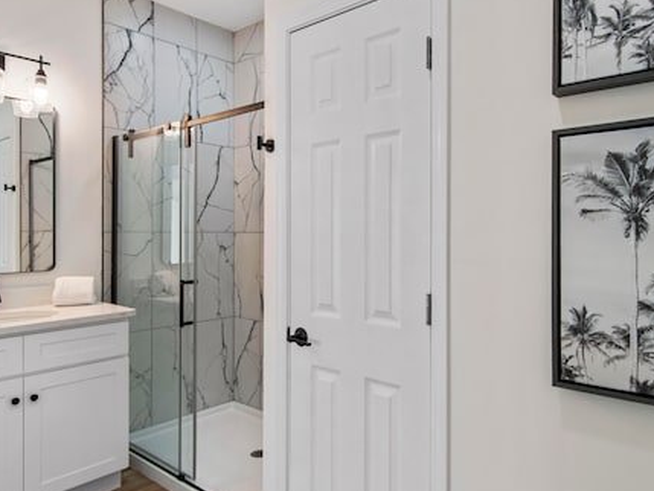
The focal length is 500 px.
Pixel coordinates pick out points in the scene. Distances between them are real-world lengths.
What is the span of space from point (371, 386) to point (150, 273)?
1826mm

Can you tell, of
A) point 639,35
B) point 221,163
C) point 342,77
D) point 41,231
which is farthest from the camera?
point 221,163

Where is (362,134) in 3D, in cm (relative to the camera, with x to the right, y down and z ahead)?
(12, -38, 168)

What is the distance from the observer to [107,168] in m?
3.17

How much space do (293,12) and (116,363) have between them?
1.98 m

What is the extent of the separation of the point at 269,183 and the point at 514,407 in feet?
4.05

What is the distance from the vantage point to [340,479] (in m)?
1.80

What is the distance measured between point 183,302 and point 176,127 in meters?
0.97

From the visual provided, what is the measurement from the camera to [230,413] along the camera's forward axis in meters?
3.66

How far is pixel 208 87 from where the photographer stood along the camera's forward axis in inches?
144

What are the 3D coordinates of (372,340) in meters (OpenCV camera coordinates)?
(0.16, 0.31, 1.69)

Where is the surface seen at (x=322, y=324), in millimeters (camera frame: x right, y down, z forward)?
(-13, 283, 1856)

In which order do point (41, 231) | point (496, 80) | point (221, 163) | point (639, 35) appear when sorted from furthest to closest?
point (221, 163)
point (41, 231)
point (496, 80)
point (639, 35)

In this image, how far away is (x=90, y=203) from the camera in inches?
122

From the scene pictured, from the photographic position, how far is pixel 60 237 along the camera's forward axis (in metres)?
2.98

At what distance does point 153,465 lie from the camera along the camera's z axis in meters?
2.97

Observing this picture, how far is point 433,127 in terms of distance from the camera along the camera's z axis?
1.48 m

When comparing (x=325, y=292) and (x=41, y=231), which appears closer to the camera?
(x=325, y=292)

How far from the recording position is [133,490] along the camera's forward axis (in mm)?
2827

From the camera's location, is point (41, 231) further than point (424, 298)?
Yes

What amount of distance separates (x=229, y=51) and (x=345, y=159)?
2465 millimetres

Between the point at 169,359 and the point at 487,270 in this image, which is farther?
the point at 169,359

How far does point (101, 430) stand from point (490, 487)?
6.76ft
